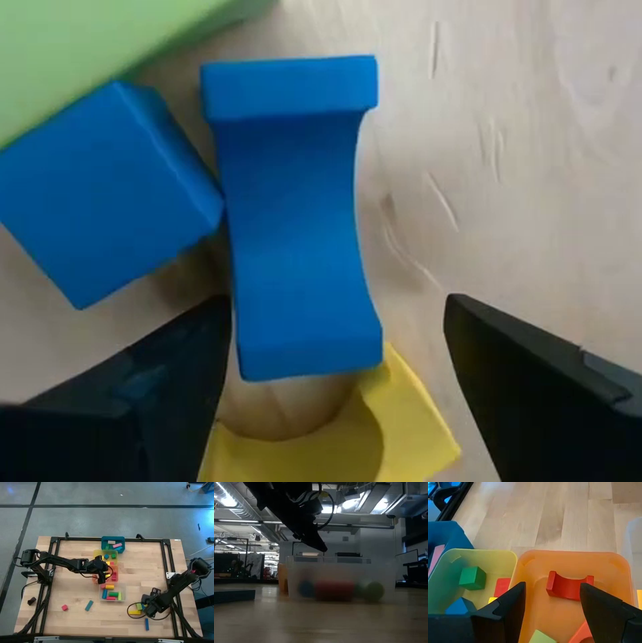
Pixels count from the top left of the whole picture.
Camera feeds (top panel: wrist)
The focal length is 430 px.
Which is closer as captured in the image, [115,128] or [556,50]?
[115,128]

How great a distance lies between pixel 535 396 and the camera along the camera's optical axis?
0.257ft

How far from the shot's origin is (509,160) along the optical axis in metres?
0.113

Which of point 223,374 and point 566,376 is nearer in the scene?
point 566,376

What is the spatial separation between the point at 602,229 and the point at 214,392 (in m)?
0.113

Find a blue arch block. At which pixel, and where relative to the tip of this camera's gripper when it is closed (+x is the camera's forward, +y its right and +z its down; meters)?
(291, 221), offset (-0.021, -0.012, -0.023)

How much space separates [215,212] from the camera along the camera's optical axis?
0.267ft

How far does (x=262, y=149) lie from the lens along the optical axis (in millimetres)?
80

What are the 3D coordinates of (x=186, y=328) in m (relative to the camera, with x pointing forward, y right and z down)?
(0.080, -0.025, 0.016)

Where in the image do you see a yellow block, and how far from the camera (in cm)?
[392, 429], 9.9 cm

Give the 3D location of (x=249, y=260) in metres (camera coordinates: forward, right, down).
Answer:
(0.089, -0.015, 0.004)

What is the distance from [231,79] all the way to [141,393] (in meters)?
0.050

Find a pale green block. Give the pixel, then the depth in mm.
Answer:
(51, 60), 63 mm

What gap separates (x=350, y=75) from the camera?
2.82 inches

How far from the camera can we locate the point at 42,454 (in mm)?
39

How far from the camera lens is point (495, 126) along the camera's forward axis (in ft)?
0.360

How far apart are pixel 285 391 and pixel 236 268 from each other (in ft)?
0.173

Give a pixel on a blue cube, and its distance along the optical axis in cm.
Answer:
[91, 188], 7.1 cm

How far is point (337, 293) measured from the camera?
9.0 cm

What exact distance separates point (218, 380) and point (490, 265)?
0.079 m

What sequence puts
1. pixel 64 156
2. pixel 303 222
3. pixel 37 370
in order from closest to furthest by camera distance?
pixel 64 156, pixel 303 222, pixel 37 370
